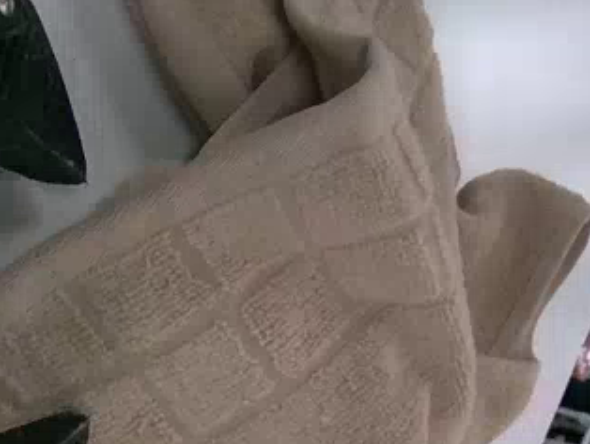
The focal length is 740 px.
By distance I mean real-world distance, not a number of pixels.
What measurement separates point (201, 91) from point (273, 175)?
0.042m

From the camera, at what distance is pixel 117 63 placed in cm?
22.2

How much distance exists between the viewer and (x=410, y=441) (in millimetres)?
243

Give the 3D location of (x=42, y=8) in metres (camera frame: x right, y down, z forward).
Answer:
(-0.065, -0.055, 0.202)

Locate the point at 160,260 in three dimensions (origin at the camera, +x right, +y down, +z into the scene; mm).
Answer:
(-37, 11, 207)

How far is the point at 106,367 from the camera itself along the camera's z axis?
0.663 feet

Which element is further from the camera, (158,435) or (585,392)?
(585,392)

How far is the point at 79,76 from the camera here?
212 mm

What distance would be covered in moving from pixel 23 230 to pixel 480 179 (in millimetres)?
232

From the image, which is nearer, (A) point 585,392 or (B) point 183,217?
(B) point 183,217

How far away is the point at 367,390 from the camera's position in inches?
9.51

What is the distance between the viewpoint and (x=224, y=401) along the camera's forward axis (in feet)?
0.726

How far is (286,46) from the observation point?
0.838 feet

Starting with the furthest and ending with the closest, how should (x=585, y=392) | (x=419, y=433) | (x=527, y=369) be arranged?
(x=585, y=392) → (x=527, y=369) → (x=419, y=433)

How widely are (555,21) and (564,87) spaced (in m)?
0.053

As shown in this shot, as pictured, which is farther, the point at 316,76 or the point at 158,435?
the point at 316,76

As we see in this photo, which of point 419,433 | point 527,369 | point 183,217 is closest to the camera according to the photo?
point 183,217

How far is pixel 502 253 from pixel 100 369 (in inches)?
8.54

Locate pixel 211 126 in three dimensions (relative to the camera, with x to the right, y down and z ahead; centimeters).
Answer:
(-2.6, -3.0, 24.1)

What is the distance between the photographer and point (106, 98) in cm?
21.9

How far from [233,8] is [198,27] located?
0.016 metres

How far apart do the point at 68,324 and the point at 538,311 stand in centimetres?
22.5

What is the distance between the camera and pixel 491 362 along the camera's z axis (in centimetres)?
29.7
